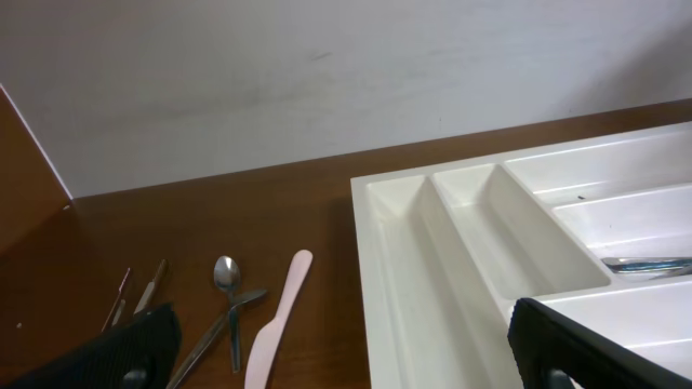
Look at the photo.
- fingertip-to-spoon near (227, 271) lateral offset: left 12.5 centimetres
